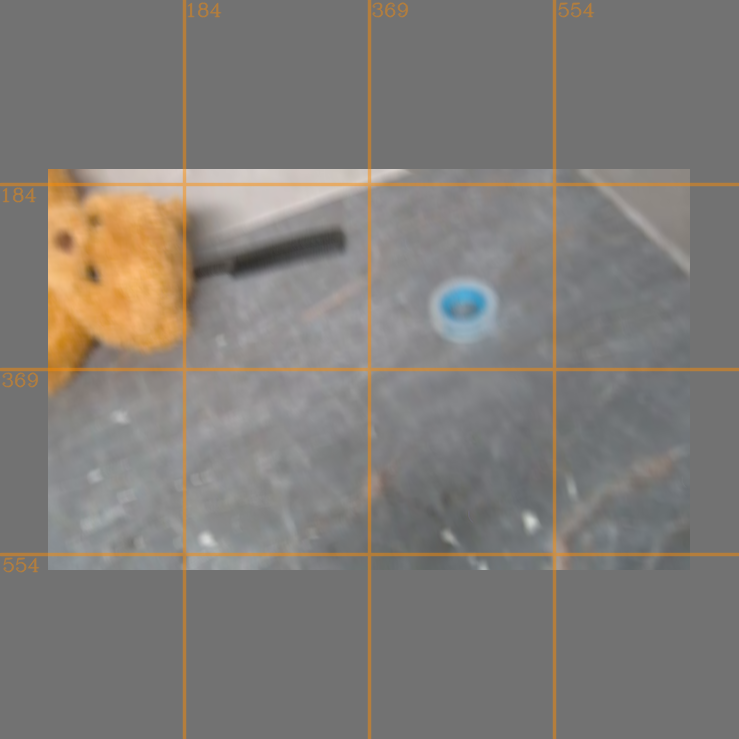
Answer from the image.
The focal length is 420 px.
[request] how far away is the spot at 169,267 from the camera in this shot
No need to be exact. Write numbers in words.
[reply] Fifteen inches.
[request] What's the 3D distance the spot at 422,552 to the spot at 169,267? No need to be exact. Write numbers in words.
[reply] Twelve inches.
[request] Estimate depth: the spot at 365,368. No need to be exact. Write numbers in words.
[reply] Fourteen inches.
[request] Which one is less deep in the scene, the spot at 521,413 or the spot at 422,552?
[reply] The spot at 422,552.
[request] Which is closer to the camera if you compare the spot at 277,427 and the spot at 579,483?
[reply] The spot at 579,483.
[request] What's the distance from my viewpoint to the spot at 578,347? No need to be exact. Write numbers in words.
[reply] Thirteen inches.
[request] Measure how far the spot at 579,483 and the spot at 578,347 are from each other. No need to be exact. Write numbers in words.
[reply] Four inches.
